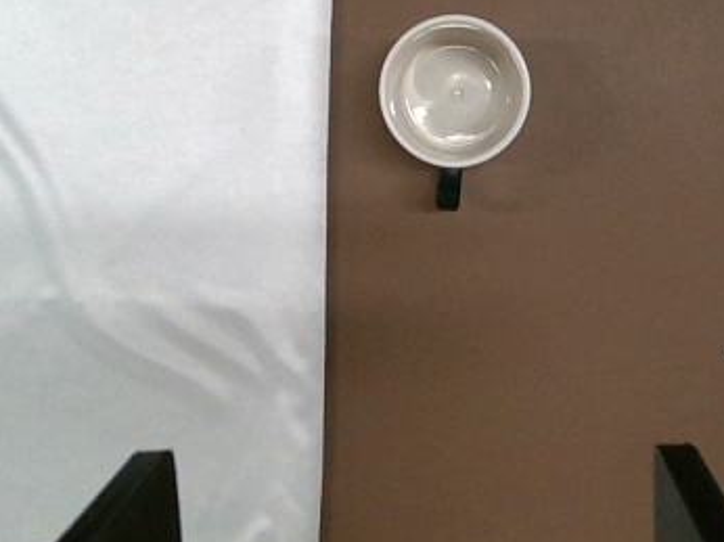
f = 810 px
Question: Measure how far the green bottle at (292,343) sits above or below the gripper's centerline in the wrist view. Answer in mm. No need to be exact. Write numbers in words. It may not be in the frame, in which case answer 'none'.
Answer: none

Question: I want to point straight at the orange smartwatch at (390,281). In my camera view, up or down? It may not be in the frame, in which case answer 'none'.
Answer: none

